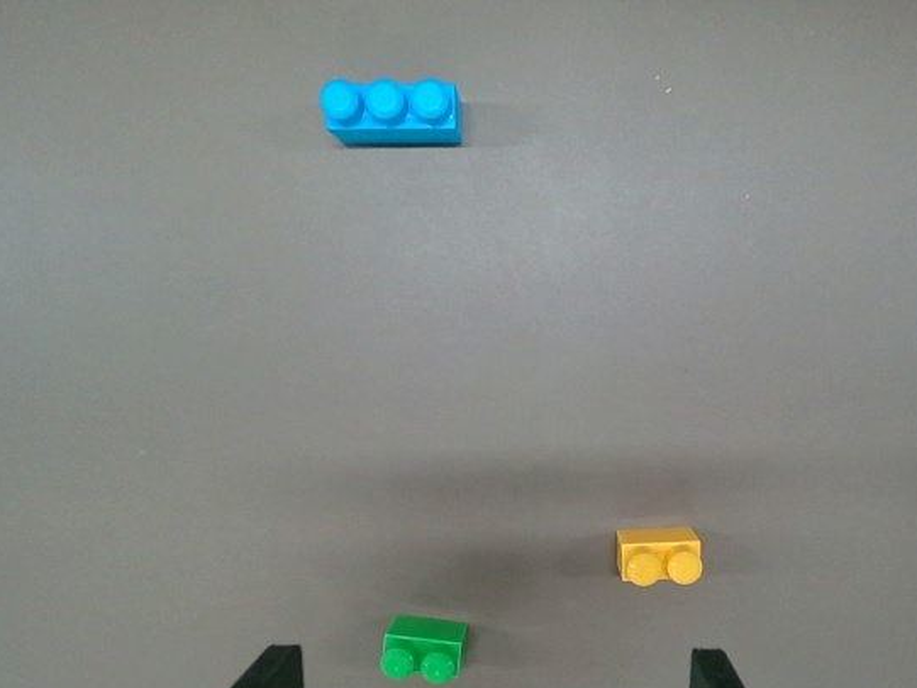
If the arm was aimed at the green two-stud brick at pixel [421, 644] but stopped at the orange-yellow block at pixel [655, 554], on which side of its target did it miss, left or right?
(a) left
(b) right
b

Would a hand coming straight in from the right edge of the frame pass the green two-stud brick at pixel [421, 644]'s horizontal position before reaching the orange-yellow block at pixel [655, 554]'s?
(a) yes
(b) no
b

